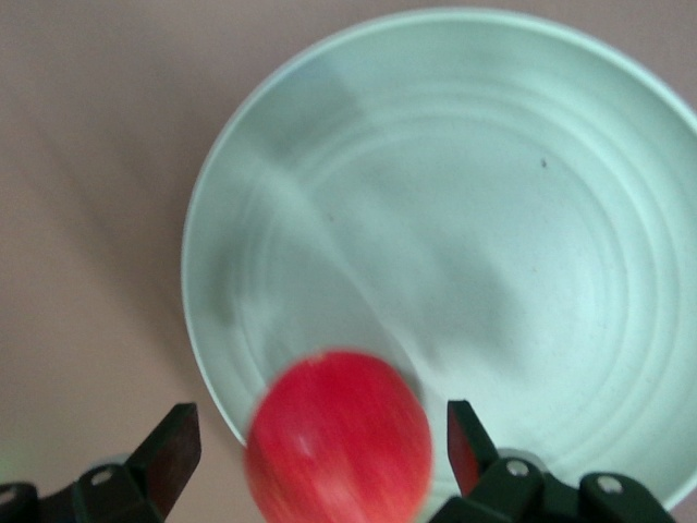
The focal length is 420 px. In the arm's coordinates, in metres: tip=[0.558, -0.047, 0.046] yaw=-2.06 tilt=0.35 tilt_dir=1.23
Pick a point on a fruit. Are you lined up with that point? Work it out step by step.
Fruit: at (340, 452)
Going straight down, the gripper lands at: (323, 416)
Offset right in the image ≈ 0.017 m
Offset up in the image ≈ 0.004 m
Image right, in the arm's axes = (cos(yaw), sin(yaw)) = (cos(-2.06), sin(-2.06)) = (-0.470, -0.883)
Image up, in the arm's axes = (-sin(yaw), cos(yaw)) = (0.883, -0.470)
Move = offset right × image right + offset up × image up = 0.017 × (-0.470, -0.883) + 0.004 × (0.883, -0.470) = (-0.004, -0.017) m
New position = tip + move = (0.558, -0.047) + (-0.004, -0.017) = (0.554, -0.064) m
Length of the move = √((-0.004)² + (-0.017)²) = 0.017 m
Lined up (within 0.02 m)? 0.017 < 0.02, so yes
